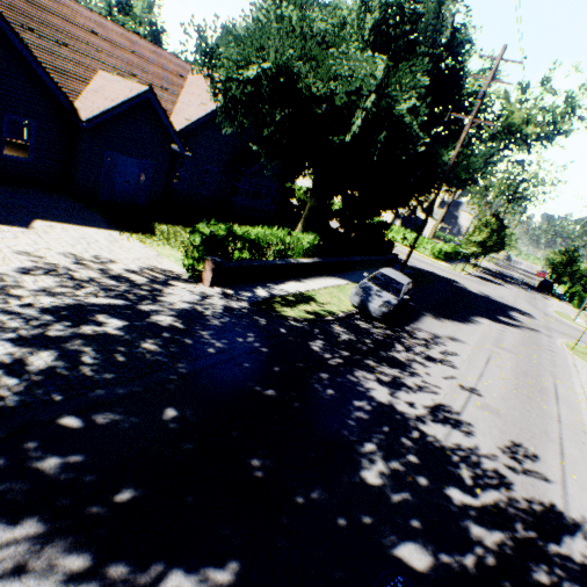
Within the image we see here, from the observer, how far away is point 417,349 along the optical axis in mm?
13531

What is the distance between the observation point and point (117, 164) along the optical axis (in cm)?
1771

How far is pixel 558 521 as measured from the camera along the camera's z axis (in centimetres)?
711

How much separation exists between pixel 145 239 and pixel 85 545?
1214 cm

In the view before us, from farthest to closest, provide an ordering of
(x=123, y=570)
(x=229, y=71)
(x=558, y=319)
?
(x=558, y=319), (x=229, y=71), (x=123, y=570)

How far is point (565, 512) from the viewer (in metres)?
7.46

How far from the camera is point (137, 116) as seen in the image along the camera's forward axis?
17518mm

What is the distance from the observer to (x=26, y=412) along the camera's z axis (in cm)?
560

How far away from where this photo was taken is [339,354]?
36.0ft

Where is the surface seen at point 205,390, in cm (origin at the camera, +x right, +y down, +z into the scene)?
(-174, 196, 742)

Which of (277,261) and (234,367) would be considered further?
(277,261)

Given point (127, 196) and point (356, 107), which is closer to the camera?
point (356, 107)

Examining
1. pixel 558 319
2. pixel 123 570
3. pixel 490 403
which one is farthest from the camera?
pixel 558 319

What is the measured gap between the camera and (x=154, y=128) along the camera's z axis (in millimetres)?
18384

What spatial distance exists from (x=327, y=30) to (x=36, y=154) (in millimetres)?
13863

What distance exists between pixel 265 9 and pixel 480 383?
61.6 feet

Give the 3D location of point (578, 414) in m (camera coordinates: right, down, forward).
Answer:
(10.29, 4.40, 12.75)

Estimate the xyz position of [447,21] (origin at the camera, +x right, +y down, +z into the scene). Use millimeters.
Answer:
(6963, -12187, 17150)

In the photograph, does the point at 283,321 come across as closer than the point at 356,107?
Yes

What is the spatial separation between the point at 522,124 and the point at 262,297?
39927mm

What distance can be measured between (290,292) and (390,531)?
9.73 m

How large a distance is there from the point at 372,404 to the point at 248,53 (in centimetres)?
1415

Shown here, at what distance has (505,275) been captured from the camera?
55351 millimetres
